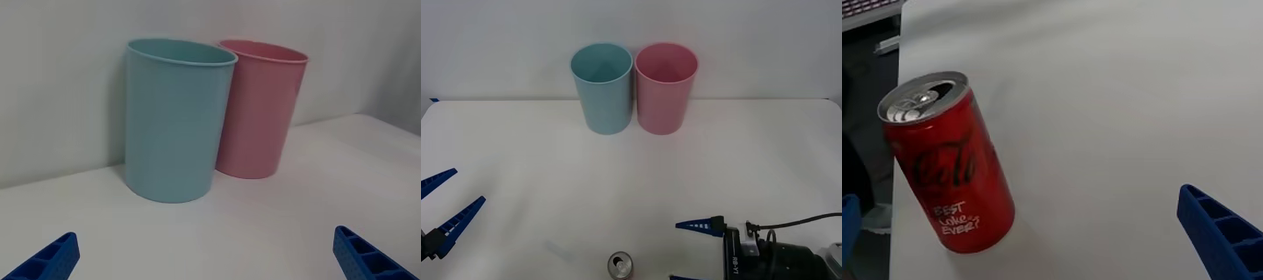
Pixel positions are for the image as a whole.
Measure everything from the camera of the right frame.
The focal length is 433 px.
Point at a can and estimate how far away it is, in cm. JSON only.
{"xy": [948, 162], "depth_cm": 22.6}
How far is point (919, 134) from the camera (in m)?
0.217
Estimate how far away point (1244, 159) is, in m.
0.271
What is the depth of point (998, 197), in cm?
25.5
